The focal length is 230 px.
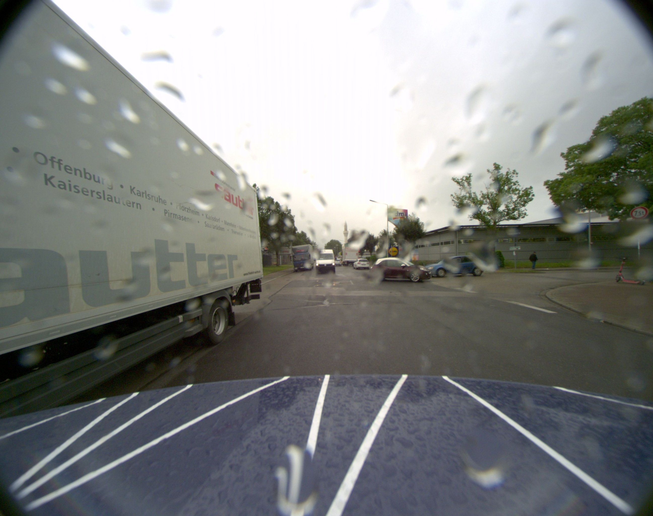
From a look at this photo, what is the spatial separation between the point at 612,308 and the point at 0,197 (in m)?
12.0

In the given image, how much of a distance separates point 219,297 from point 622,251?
1788 inches

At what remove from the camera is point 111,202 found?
7.63 ft

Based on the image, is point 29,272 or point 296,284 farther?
point 296,284

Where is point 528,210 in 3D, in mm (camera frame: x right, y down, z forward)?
(18578, -4687, 21241)

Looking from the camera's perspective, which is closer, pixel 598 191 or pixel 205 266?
pixel 205 266

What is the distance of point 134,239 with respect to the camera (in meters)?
2.56

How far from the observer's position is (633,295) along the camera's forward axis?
339 inches

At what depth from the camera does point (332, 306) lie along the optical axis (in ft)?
26.6

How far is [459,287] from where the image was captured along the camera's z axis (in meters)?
11.5

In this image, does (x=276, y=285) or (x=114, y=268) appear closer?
(x=114, y=268)

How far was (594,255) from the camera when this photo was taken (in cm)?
2840

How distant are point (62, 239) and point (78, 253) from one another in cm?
16

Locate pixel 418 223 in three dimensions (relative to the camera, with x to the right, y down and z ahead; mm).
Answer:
(11165, -4621, 28329)

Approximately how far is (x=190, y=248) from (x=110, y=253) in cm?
131

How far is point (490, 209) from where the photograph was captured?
19.6 m

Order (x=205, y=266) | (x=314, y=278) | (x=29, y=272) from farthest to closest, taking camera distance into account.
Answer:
(x=314, y=278), (x=205, y=266), (x=29, y=272)

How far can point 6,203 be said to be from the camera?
1.55 meters

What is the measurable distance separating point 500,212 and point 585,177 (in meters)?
8.06

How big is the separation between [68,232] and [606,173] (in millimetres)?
18233

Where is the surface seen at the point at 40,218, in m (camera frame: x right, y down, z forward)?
(-2.17, -0.32, 1.73)

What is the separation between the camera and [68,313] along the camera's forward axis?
1.87 metres

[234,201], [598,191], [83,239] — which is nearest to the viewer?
[83,239]
